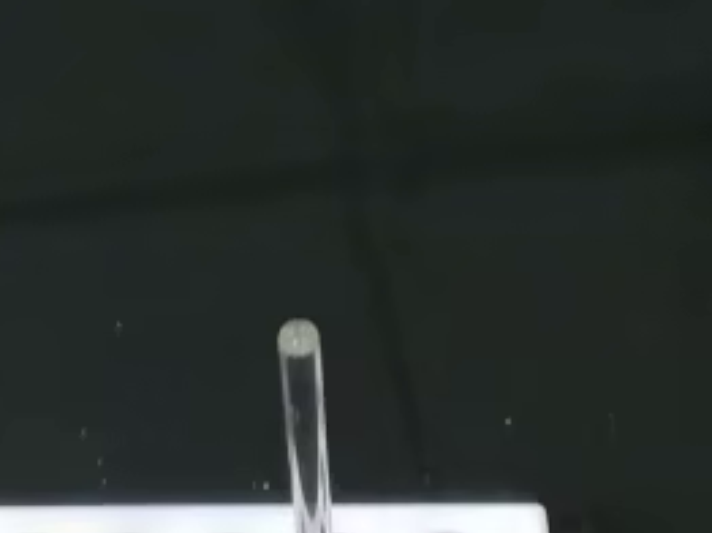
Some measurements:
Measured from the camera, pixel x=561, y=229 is 66.8 cm away.
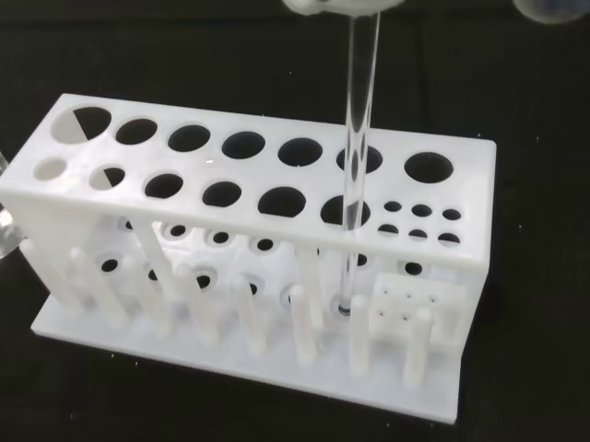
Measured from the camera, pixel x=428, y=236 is 23.0 cm away.
